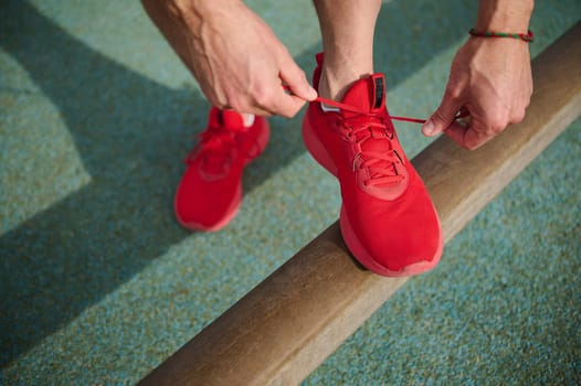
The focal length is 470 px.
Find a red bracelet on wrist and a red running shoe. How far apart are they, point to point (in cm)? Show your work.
Red bracelet on wrist: at (504, 34), depth ≈ 45.2 cm
Red running shoe: at (373, 182), depth ≈ 49.1 cm
Gap across the image ≈ 18.5 cm
Depth gap = 49.1 - 45.2 = 3.9 cm
Total distance = √(gap across the image² + depth gap²) = √(18.5² + 3.9²) = 18.9 cm
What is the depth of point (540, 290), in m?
0.63
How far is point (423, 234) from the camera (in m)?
0.46
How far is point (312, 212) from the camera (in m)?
0.73
